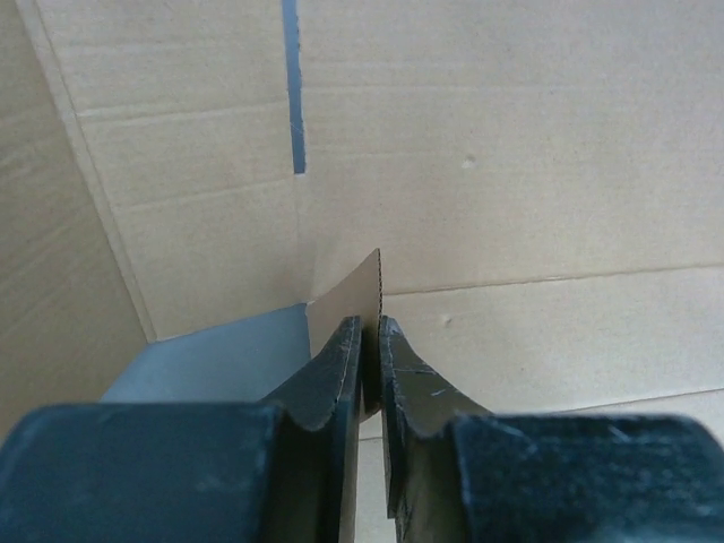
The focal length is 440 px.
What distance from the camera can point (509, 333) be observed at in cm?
20.4

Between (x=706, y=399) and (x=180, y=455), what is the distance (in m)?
0.250

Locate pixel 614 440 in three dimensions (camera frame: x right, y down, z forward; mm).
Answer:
(18, 12, 32)

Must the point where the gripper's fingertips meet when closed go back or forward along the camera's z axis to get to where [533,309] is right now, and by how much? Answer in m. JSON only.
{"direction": "forward", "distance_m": 0.061}

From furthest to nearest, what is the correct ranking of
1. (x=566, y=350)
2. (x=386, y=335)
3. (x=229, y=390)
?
(x=566, y=350), (x=229, y=390), (x=386, y=335)

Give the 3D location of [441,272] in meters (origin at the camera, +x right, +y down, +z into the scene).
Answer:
(0.035, 0.000, 0.210)

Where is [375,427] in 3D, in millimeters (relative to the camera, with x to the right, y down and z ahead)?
(3, 61, 175)

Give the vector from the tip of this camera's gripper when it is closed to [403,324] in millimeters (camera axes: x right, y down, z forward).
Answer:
(15, 4, 48)

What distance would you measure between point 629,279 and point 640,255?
15 millimetres

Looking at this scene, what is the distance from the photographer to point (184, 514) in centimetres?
2.9

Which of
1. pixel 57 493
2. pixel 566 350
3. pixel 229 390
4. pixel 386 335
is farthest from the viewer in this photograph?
pixel 566 350

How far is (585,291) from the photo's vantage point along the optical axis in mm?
217

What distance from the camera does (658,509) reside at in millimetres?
29

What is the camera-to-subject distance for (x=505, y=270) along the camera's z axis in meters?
0.214

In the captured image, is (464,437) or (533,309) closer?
(464,437)

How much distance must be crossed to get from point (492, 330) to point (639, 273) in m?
0.090

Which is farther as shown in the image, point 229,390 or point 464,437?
point 229,390

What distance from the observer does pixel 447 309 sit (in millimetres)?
203

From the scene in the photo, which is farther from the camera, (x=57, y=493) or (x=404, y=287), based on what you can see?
(x=404, y=287)

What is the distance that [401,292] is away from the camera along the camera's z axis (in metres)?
0.202

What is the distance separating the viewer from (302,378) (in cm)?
9.4

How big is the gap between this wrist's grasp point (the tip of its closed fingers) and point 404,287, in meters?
0.062

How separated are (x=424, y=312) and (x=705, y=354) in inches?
5.62

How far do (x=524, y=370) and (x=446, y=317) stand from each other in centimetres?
4.2

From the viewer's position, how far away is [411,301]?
0.202 meters

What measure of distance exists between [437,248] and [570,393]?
0.089m

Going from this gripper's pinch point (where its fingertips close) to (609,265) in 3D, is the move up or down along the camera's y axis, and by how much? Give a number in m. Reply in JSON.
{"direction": "up", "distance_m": 0.023}
